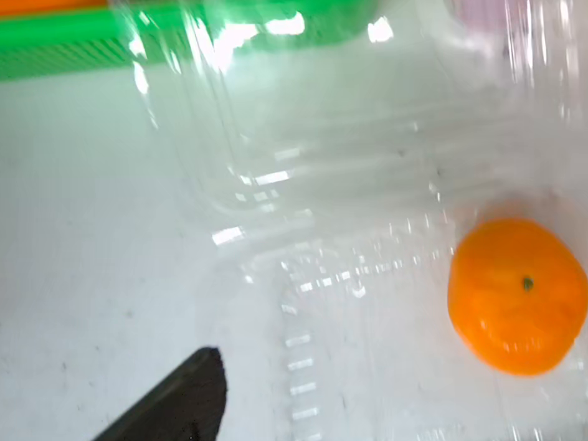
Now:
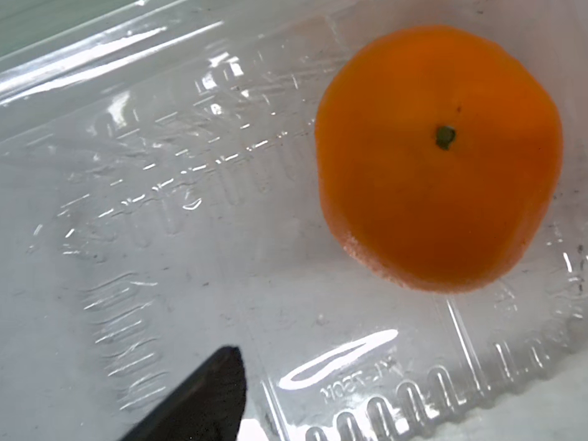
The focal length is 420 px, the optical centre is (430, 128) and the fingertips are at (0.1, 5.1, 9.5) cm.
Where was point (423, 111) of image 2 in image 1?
[517, 267]
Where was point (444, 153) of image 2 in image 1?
[526, 293]
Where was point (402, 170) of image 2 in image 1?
[503, 297]
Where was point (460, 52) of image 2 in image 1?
[540, 241]
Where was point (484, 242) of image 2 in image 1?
[542, 347]
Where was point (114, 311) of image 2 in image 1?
[297, 352]
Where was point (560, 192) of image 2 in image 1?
[585, 332]
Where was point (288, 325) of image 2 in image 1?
[400, 386]
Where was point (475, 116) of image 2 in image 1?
[544, 275]
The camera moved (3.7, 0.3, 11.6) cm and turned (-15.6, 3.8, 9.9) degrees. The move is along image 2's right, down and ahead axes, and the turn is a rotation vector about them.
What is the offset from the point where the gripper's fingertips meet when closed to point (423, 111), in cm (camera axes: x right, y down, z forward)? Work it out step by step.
In image 1: (517, 267)
Lens distortion: small
With the camera's turn undone = (517, 267) rotated by (15.6, -3.8, -9.9) degrees = (497, 134)
Parallax in x = 497 − 423 = 74 px
Pixels from centre = 497 − 430 = 67 px
Depth = (focal length × move right − pixels from centre × move ahead) / parallax = (420 × 3.7 − 67 × 11.6) / 74 = (1554 − 777.2) / 74 = 776.8 / 74 = 10.5 cm
Right of the camera = (x − centre x) × depth / focal length = (423 − 430) × 10.5 / 420 = -0.2 cm
Down from the camera = (y − centre y) × depth / focal length = (111 − 128) × 10.5 / 420 = -0.4 cm
Offset = (right, down, depth) − fingertips = (-0.2, -0.4, 10.5) − (0.1, 5.1, 9.5) = (-0.3, -5.5, 1.0) cm
Between the fingers? no
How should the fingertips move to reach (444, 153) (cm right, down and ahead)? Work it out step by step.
In image 1: (526, 293)
Lens distortion: small
With the camera's turn undone = (526, 293) rotated by (15.6, -3.8, -9.9) degrees = (508, 155)
Parallax in x = 508 − 444 = 64 px
Pixels from centre = 508 − 430 = 78 px
Depth = (focal length × move right − pixels from centre × move ahead) / parallax = (420 × 3.7 − 78 × 11.6) / 64 = (1554 − 904.8) / 64 = 649.2 / 64 = 10.1 cm
Right of the camera = (x − centre x) × depth / focal length = (444 − 430) × 10.1 / 420 = 0.3 cm
Down from the camera = (y − centre y) × depth / focal length = (153 − 128) × 10.1 / 420 = 0.6 cm
Offset = (right, down, depth) − fingertips = (0.3, 0.6, 10.1) − (0.1, 5.1, 9.5) = (0.2, -4.5, 0.6) cm
Between the fingers? no
